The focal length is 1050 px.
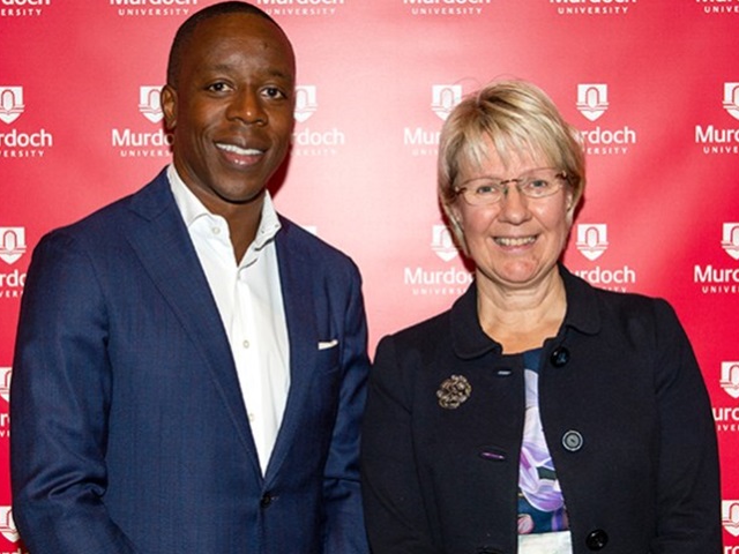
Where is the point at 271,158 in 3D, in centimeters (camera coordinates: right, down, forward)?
(-21, -25, 226)

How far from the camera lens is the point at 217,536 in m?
2.13

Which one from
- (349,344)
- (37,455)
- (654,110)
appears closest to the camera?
(37,455)

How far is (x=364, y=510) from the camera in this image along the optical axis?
230 cm

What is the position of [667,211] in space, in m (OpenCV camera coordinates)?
(0.88, -0.19, 3.08)

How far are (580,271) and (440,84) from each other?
0.69m

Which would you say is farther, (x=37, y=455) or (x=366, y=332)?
(x=366, y=332)

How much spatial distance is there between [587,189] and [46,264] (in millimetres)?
1641

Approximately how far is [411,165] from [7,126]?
3.89 feet

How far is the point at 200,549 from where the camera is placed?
2.12 m

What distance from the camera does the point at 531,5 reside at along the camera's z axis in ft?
10.1

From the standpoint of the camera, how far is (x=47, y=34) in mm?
3065

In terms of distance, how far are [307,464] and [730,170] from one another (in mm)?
1597

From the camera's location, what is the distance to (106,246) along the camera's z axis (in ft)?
7.01

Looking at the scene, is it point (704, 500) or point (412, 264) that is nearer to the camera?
point (704, 500)

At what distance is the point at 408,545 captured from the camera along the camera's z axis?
2.18 metres

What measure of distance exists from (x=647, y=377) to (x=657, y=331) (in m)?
0.11

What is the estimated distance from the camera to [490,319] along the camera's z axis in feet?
7.58

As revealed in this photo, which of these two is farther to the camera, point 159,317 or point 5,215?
point 5,215

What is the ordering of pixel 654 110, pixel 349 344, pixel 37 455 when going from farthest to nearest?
pixel 654 110, pixel 349 344, pixel 37 455

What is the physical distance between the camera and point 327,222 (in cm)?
312

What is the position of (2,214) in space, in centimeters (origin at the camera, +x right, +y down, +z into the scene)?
(-107, -18, 308)

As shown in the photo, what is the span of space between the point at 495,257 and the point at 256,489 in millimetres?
692
